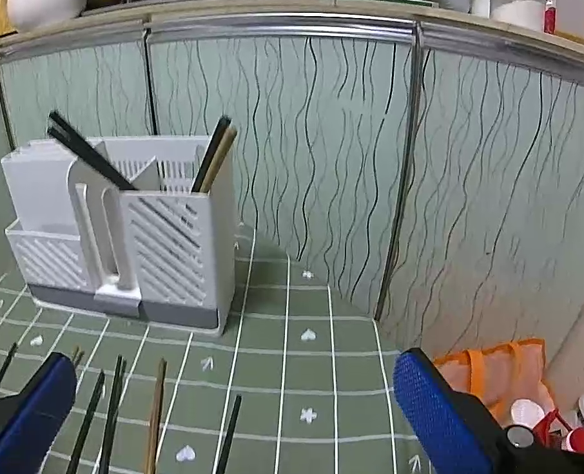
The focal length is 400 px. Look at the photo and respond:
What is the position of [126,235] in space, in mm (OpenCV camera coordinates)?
(-148, -2, 334)

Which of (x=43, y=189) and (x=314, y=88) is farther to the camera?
(x=314, y=88)

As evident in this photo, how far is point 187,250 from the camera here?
33.6cm

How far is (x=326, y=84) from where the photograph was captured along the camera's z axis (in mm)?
578

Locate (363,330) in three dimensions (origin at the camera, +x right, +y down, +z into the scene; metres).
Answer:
(0.079, 0.099, 0.415)

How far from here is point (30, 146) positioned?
1.188 feet

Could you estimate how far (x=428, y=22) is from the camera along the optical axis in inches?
18.75

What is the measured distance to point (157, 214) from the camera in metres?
0.320

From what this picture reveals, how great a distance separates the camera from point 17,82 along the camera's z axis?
69.7cm

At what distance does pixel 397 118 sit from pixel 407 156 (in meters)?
0.061

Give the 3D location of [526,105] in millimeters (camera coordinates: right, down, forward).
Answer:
(357, -194, 496)

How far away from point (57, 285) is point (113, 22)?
1.645ft

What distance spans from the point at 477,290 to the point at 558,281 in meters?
0.170

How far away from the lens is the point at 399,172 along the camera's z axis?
2.027 ft

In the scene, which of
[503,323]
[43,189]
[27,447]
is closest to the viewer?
[27,447]

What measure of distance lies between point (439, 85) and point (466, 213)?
21.1 cm

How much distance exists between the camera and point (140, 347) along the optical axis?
1.212ft

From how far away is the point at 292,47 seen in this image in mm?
559

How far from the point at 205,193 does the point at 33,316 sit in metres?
0.281

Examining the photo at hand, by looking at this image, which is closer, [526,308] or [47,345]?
[47,345]

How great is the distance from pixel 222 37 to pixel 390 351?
518 millimetres

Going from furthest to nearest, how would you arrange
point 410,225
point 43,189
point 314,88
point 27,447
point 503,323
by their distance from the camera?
point 503,323
point 410,225
point 314,88
point 43,189
point 27,447

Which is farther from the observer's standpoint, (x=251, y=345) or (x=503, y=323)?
(x=503, y=323)
